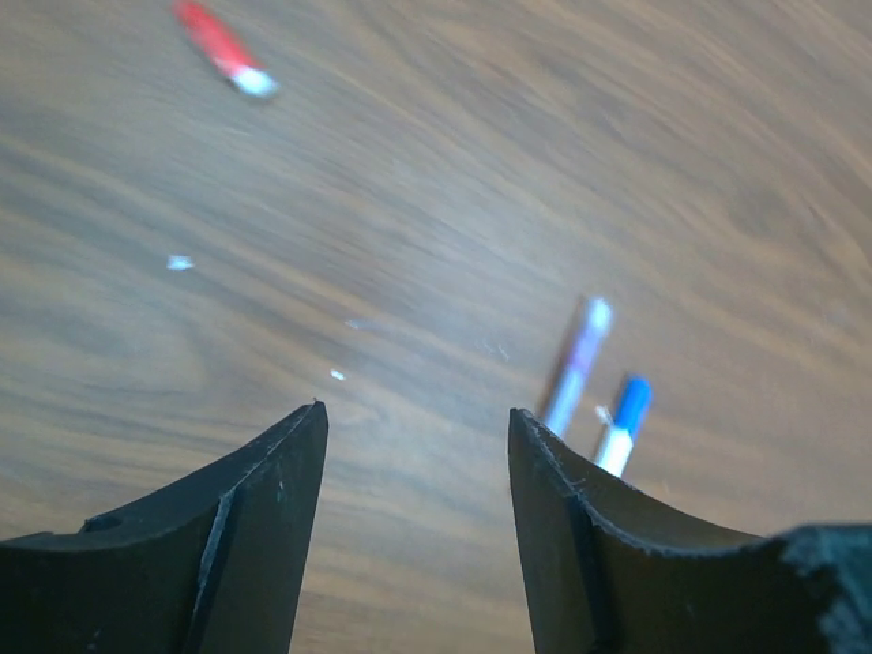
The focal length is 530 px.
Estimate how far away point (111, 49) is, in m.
0.216
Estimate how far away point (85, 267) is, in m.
0.227
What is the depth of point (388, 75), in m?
0.243
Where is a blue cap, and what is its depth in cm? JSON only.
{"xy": [634, 402], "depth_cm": 29.6}
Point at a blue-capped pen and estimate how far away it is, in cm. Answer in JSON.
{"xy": [619, 439], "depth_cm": 29.8}
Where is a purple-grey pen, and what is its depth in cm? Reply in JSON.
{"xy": [594, 327], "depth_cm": 28.1}
